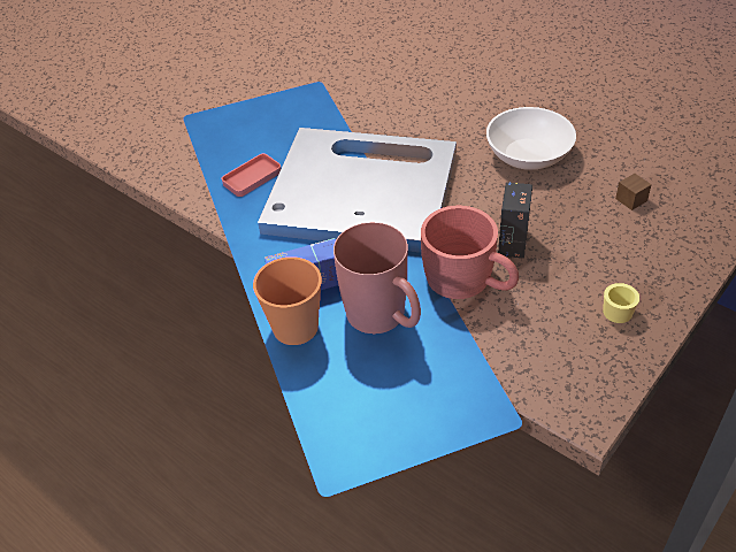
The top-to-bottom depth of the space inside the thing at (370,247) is 4 inches.
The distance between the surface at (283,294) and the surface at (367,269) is 4 inches.
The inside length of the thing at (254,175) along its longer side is 3 inches.
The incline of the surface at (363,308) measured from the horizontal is 86 deg.
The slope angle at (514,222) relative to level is 90 deg.
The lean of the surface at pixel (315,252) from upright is 90 deg.
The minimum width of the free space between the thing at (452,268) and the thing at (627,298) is 4 inches.
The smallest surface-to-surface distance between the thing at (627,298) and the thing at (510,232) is 4 inches.
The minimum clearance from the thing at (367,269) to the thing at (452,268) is 1 inch.
